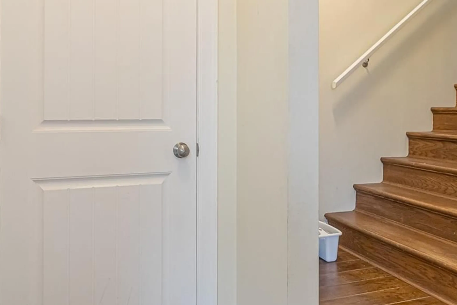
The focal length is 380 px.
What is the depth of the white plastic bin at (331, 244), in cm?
223.2
